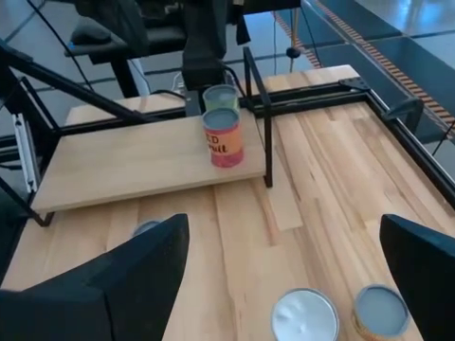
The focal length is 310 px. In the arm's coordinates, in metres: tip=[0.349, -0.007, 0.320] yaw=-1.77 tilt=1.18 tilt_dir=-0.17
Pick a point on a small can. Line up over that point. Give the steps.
Small can: at (303, 315)
Where the gripper would land: below the image
Offset right in the image ≈ 0.021 m
Offset up in the image ≈ 0.063 m
Image right, in the arm's axes = (cos(yaw), sin(yaw)) = (cos(-1.77), sin(-1.77)) = (-0.198, -0.980)
Image up, in the arm's axes = (-sin(yaw), cos(yaw)) = (0.980, -0.198)
Move = offset right × image right + offset up × image up = 0.021 × (-0.198, -0.980) + 0.063 × (0.980, -0.198) = (0.058, -0.033) m
Target = tip + move = (0.349, -0.007) + (0.058, -0.033) = (0.407, -0.040) m
Distance to move = √(0.058² + (-0.033)²) = 0.067 m
Lined up before moving (within 0.02 m)? 0.067 ≥ 0.02, so no
